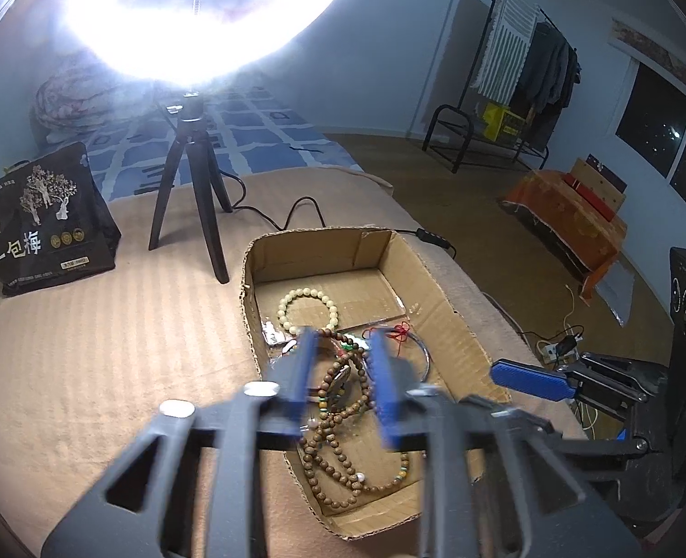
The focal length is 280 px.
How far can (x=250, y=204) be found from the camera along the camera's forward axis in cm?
40.0

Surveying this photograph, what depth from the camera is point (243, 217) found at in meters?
0.378

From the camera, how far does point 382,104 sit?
162.8 cm

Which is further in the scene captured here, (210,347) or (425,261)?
(425,261)

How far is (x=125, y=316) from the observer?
23.2 centimetres

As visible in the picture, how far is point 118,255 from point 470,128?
1.755 meters

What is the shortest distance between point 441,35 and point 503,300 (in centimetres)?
181.0

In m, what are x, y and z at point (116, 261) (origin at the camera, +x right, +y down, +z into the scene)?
(-0.289, -0.017, 0.272)

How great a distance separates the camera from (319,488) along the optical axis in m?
0.161

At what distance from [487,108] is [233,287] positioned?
2.126 m

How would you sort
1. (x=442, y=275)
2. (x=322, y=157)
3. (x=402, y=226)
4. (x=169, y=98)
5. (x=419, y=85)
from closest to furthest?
1. (x=169, y=98)
2. (x=442, y=275)
3. (x=402, y=226)
4. (x=322, y=157)
5. (x=419, y=85)

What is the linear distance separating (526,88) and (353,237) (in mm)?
2174

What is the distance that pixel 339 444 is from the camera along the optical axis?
0.653 feet

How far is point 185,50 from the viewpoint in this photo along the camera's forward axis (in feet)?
0.497

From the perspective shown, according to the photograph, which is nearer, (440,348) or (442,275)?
(440,348)

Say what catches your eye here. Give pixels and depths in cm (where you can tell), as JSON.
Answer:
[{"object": "cream bead bracelet", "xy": [308, 310]}, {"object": "shallow cardboard box", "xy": [435, 296], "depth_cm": 26.9}, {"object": "clothes rack", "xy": [512, 91], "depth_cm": 140.2}, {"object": "black tripod", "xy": [203, 182], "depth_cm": 24.8}, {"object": "black printed bag", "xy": [39, 223]}]

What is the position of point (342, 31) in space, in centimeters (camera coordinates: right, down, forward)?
(0.1, -139.2, 112.9)

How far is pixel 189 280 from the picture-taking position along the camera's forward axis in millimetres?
286
